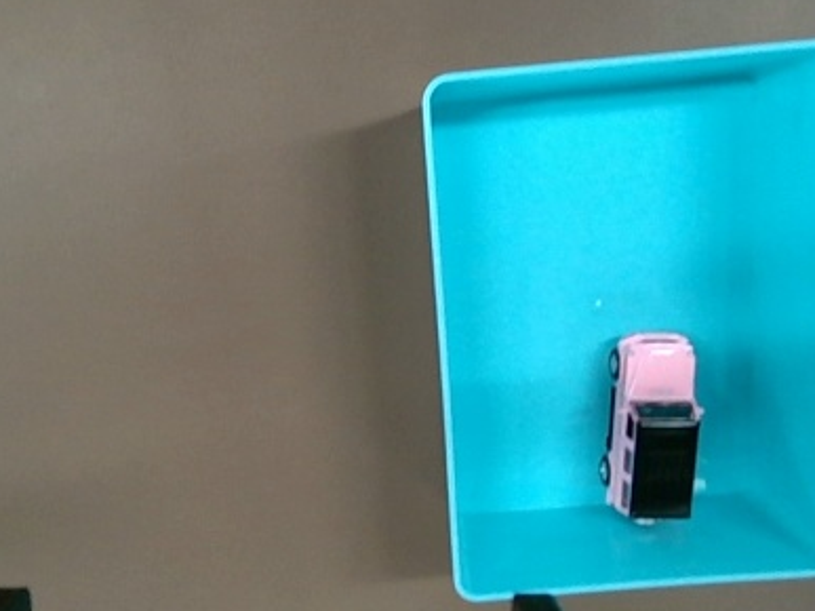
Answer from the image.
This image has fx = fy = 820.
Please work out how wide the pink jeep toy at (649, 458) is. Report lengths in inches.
Looks like 2.3 inches.
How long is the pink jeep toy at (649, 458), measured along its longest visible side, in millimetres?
129 millimetres or so.
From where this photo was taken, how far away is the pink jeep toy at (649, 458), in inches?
It's roughly 21.5 inches from the lens.
